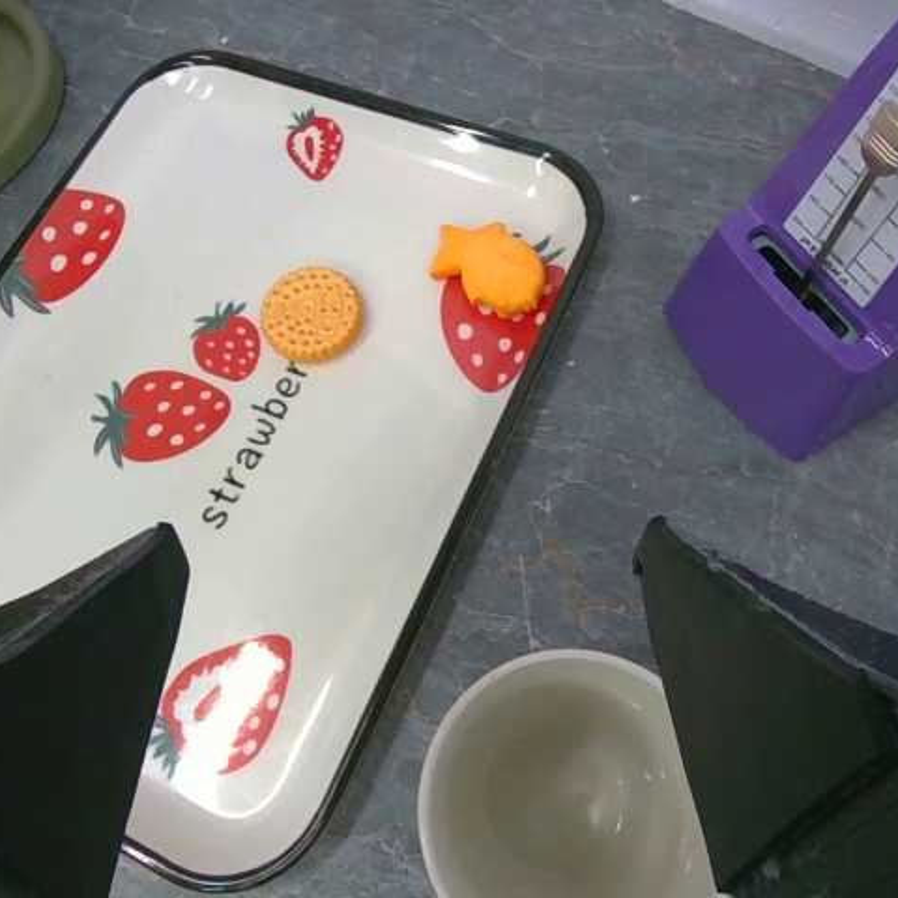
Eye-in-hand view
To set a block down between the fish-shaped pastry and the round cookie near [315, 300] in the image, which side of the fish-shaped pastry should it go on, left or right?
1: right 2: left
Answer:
2
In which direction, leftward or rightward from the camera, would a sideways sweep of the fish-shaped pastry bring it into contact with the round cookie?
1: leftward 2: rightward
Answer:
1
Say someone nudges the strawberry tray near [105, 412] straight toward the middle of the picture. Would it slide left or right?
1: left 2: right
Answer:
2
